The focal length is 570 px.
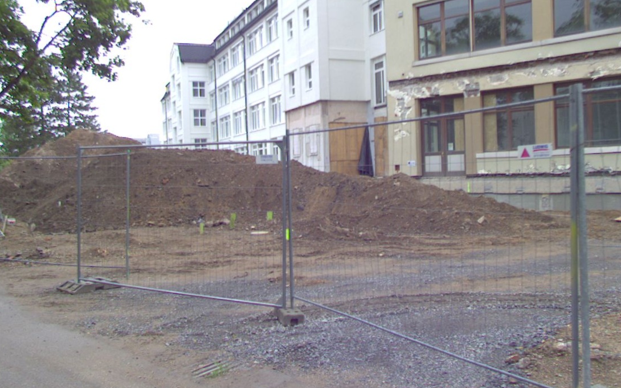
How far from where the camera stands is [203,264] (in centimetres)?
1015

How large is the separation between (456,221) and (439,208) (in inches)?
30.0

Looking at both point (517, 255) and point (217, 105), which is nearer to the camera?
point (517, 255)

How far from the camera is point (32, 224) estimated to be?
60.7 feet

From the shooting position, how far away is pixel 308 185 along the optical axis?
17702 mm

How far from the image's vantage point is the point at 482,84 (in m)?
24.0

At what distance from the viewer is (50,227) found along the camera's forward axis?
56.4 ft

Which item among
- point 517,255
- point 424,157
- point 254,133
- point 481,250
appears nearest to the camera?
point 517,255

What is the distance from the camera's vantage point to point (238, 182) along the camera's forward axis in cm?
1816

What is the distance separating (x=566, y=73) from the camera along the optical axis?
22.0 meters

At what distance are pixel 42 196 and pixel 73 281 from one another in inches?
551

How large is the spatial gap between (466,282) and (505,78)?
57.1 ft

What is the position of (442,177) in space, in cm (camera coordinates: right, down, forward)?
(591, -73, 2559)

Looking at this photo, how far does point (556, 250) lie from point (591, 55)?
1365 centimetres

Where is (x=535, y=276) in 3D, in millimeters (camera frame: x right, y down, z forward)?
(3310, 1173, 8482)

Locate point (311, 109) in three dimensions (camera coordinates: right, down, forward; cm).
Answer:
(7, -577, 3967)

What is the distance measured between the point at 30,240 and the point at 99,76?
219 inches

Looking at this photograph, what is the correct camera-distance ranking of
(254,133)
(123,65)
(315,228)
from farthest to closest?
(254,133) > (123,65) > (315,228)

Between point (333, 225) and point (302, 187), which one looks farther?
point (302, 187)

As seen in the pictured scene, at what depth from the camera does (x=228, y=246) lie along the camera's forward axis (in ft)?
40.6

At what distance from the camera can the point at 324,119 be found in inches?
1502

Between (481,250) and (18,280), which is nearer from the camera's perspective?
(18,280)

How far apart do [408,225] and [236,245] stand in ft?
14.1
